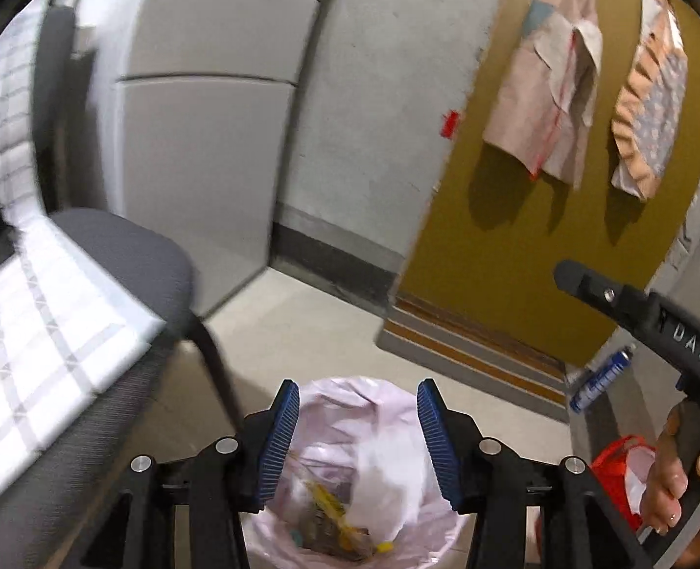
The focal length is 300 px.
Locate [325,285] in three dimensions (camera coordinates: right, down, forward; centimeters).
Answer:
(-8.2, 0.4, 100.7)

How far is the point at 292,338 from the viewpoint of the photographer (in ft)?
2.591

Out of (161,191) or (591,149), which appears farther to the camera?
(591,149)

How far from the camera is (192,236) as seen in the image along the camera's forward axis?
1.924 feet

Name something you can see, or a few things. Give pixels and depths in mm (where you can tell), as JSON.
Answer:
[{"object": "yellow wrapper", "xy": [329, 508], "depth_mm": 367}, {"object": "pink bag", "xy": [324, 400], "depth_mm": 360}, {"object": "white crumpled tissue", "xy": [388, 484]}, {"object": "red bag", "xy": [618, 474]}]

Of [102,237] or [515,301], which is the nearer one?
[102,237]

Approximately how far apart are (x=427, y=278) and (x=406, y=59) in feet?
2.063

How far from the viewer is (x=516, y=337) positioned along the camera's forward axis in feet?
2.797

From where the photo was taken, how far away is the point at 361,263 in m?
0.962

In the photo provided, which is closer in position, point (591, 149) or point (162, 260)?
point (162, 260)

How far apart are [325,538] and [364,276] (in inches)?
30.15

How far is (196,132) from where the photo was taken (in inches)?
18.08

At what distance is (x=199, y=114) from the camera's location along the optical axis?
0.440 meters

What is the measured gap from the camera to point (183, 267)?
0.198 meters

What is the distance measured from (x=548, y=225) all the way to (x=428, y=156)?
0.362 metres

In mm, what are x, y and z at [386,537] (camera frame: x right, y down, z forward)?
(45, 313, 276)

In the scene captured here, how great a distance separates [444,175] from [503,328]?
502 millimetres

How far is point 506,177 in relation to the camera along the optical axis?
2.085 ft
